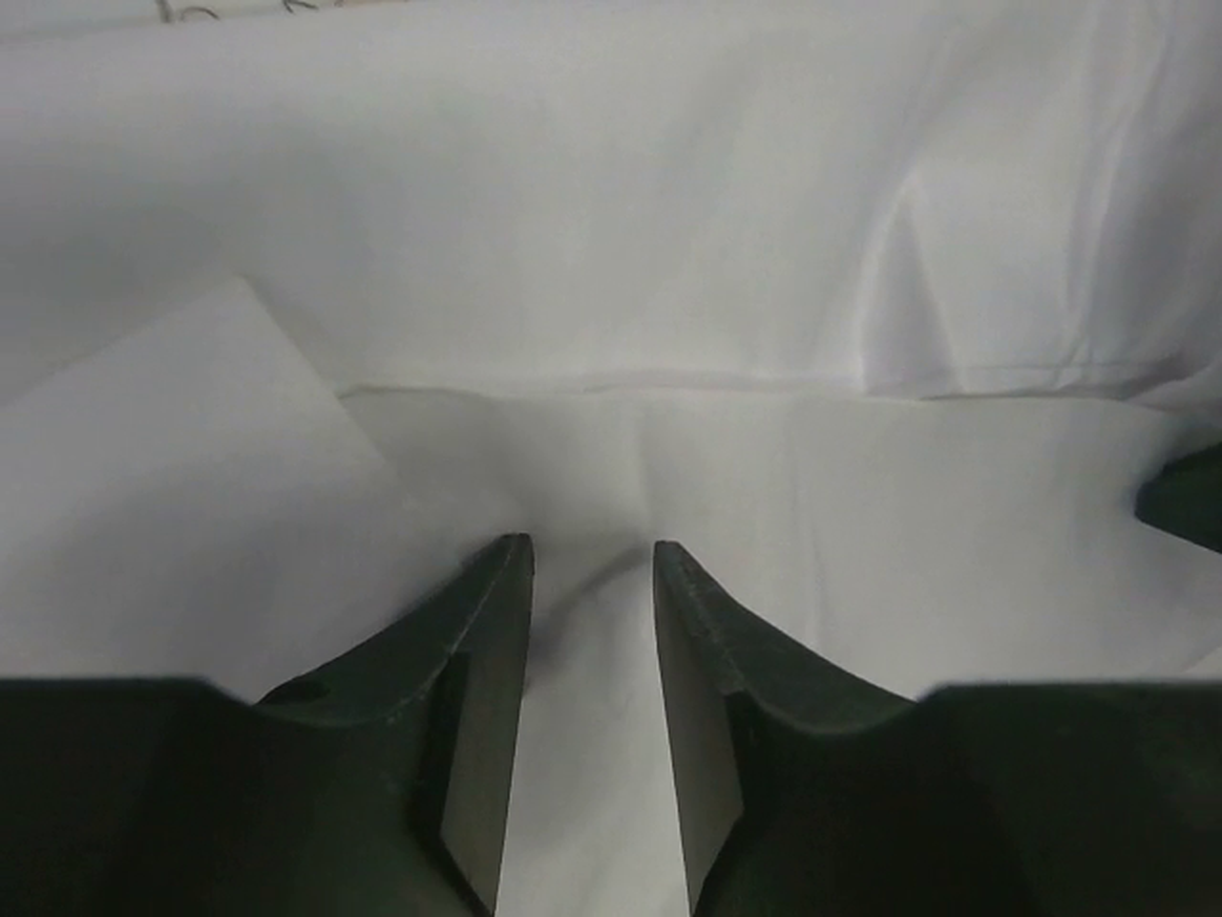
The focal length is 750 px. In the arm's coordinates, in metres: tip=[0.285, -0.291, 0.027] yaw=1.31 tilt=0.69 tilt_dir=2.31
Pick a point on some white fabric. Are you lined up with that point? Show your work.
White fabric: at (596, 256)
Where the gripper would land, going straight down: (588, 555)
Error right in the image ≈ 0.000 m
Error up in the image ≈ 0.057 m
Image right, in the arm's axes = (cos(yaw), sin(yaw)) = (cos(1.31), sin(1.31)) = (0.258, 0.966)
Image up, in the arm's axes = (-sin(yaw), cos(yaw)) = (-0.966, 0.258)
Move = error right × image right + error up × image up = 0.000 × (0.258, 0.966) + 0.057 × (-0.966, 0.258) = (-0.055, 0.015) m
Target = tip + move = (0.285, -0.291) + (-0.055, 0.015) = (0.230, -0.276) m
Length of the move = √((-0.055)² + 0.015²) = 0.057 m
Lined up (within 0.02 m)? 0.057 ≥ 0.02, so no
